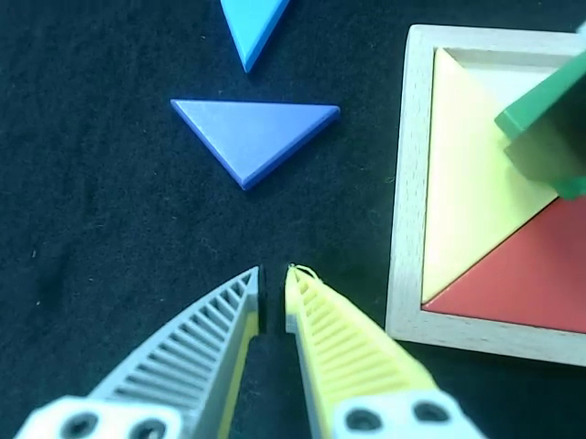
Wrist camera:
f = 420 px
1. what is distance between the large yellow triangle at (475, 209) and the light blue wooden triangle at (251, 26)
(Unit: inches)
approx 4.4 inches
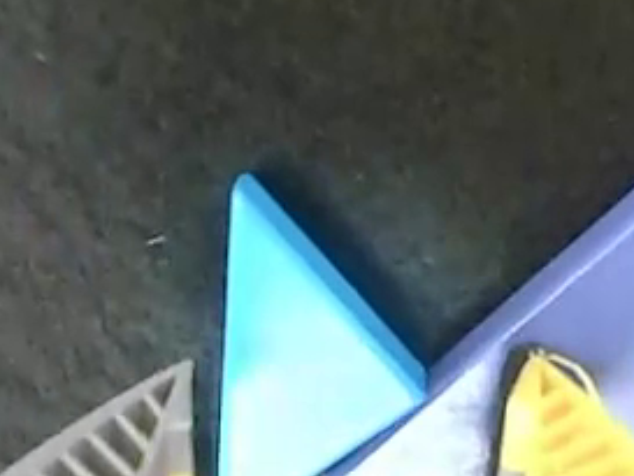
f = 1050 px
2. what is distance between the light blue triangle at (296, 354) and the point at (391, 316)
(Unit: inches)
approx 0.5 inches
